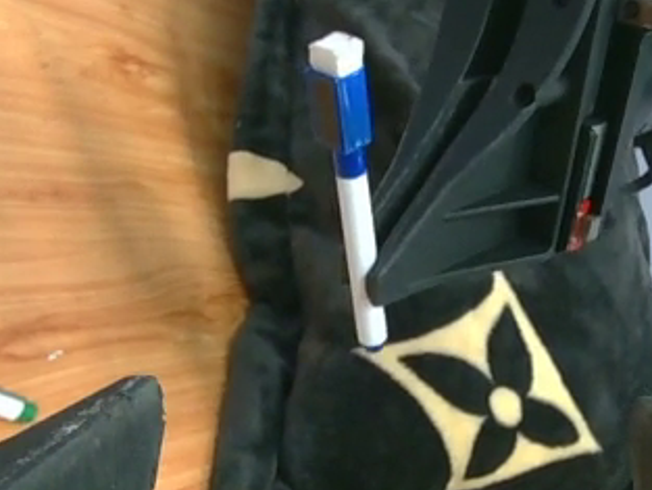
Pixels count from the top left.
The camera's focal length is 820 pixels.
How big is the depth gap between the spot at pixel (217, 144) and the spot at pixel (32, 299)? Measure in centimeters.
The spot at pixel (217, 144) is farther by 21.6 centimeters.
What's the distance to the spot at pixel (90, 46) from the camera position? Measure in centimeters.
54.6 centimeters.
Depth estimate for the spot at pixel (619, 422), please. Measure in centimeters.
The camera is 48.6 centimeters from the spot at pixel (619, 422).
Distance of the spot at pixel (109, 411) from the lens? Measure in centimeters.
The depth is 12.6 centimeters.
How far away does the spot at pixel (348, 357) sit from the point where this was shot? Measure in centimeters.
Maybe 43.9 centimeters.
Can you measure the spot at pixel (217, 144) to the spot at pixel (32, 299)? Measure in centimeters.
Roughly 24.4 centimeters.
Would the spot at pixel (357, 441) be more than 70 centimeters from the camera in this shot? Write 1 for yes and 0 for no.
0
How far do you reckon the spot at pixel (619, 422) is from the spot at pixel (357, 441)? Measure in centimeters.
Roughly 17.6 centimeters in a straight line.
